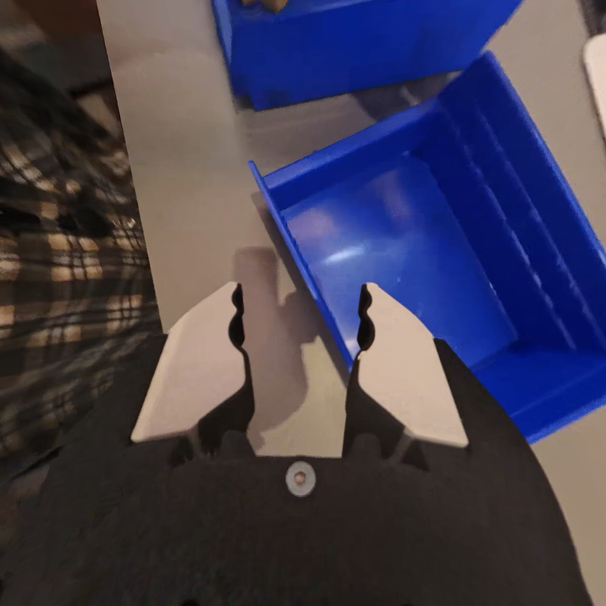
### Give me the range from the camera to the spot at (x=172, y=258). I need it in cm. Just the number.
29.1

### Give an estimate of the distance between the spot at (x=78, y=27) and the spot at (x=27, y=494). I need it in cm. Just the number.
92.1

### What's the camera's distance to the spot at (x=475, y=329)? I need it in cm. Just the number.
29.1

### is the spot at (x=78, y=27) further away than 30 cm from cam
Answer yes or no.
Yes

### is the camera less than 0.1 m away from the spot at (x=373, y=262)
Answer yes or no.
No

